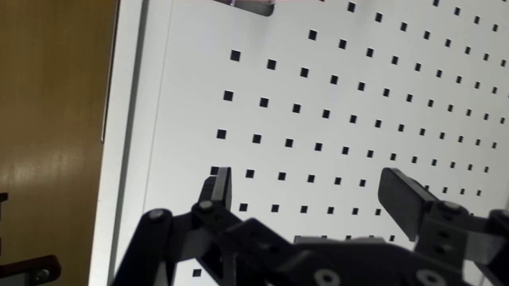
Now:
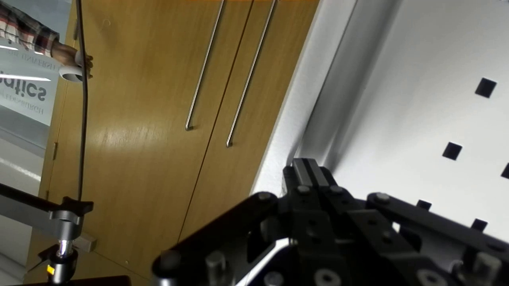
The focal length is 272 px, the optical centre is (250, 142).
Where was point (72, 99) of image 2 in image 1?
out of view
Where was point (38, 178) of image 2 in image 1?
out of view
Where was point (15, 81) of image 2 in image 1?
out of view
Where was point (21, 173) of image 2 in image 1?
out of view
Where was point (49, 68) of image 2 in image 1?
out of view
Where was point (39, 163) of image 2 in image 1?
out of view
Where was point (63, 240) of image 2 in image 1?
out of view
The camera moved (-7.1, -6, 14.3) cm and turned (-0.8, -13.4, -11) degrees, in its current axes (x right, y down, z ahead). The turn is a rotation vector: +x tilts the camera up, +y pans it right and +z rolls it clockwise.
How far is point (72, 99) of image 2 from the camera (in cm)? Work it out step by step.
In image 1: out of view, so can't triangulate
Depth ≈ 141.7 cm
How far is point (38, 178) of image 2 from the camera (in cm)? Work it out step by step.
In image 1: out of view, so can't triangulate
Depth ≈ 170.2 cm
